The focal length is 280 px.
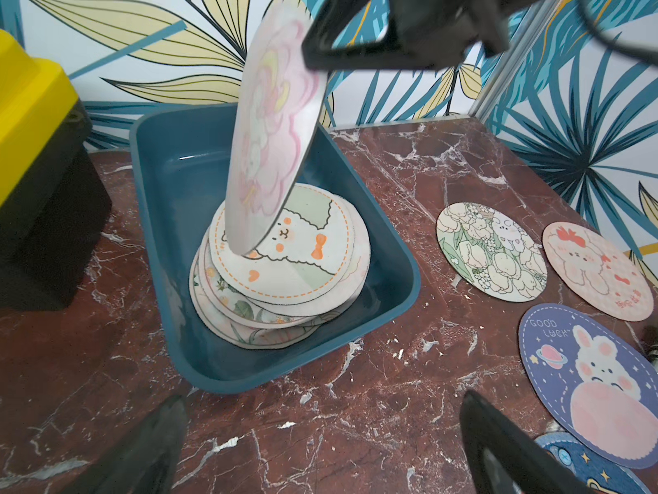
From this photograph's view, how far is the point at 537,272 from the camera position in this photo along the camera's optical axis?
0.439 m

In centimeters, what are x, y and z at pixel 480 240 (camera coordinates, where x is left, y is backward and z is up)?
(-24.6, -45.4, 1.0)

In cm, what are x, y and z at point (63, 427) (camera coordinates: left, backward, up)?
(22.2, -22.6, -14.1)

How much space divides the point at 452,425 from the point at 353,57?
32.6 cm

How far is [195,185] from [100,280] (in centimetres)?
16.0

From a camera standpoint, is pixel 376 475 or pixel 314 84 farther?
pixel 376 475

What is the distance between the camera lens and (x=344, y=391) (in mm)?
288

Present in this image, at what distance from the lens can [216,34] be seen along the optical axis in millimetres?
384

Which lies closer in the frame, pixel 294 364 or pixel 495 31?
pixel 495 31

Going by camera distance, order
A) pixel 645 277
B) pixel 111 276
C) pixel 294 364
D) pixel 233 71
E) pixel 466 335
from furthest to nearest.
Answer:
pixel 645 277 → pixel 233 71 → pixel 466 335 → pixel 111 276 → pixel 294 364

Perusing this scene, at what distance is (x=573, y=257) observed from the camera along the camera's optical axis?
47.7 cm

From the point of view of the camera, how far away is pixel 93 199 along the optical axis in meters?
0.303

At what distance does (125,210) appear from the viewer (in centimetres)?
34.9

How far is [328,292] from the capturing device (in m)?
0.319

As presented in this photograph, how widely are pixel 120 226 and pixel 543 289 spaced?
594mm

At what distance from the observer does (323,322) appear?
0.314 m

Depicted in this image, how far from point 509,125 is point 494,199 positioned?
0.293 meters

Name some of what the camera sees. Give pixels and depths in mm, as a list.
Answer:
- storage box (270, 371): 215 mm
- tulip coaster (488, 252): 441 mm
- pink floral coaster (270, 127): 177 mm
